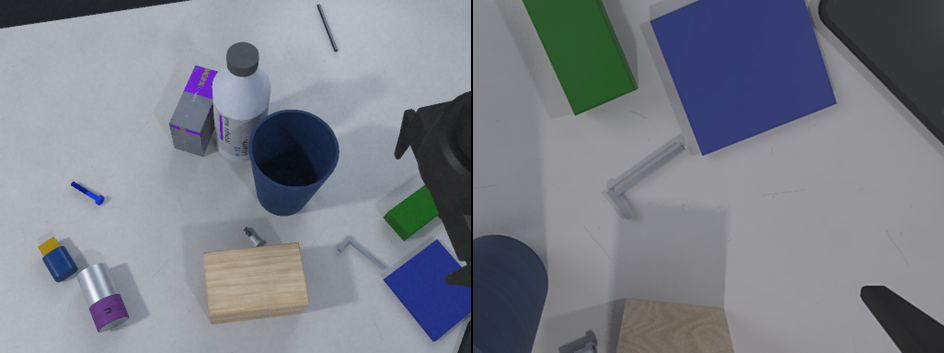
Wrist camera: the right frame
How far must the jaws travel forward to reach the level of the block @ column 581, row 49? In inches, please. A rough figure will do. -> ~5 inches
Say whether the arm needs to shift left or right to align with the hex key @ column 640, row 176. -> left
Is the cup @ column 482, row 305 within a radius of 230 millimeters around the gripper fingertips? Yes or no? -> yes
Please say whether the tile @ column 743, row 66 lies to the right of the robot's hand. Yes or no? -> yes
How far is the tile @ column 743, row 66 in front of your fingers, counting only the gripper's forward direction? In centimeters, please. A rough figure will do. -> ~15 centimeters
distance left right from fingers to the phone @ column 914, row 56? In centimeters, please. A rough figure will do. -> right 13 centimeters
